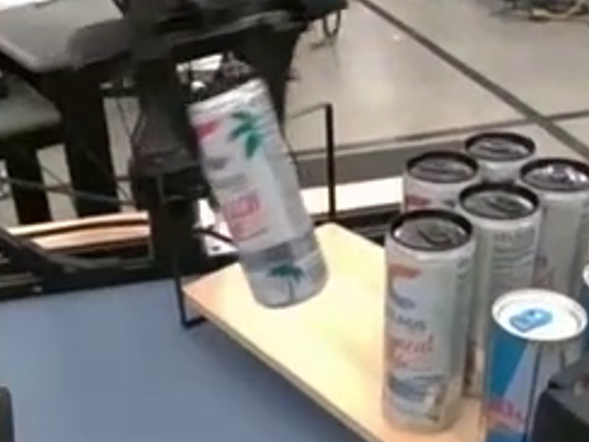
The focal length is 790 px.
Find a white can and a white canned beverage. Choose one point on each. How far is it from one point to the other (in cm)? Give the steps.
White can: pixel (498, 206), depth ≈ 53.4 cm
White canned beverage: pixel (245, 160), depth ≈ 51.1 cm
Offset across the image ≈ 17.6 cm
Depth offset = 53.4 - 51.1 = 2.3 cm
Distance = sqrt(offset across the image^2 + depth offset^2) = sqrt(17.6^2 + 2.3^2) = 17.7 cm
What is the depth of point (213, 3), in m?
0.468
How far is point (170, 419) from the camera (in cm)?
67.1
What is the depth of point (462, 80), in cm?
368.7
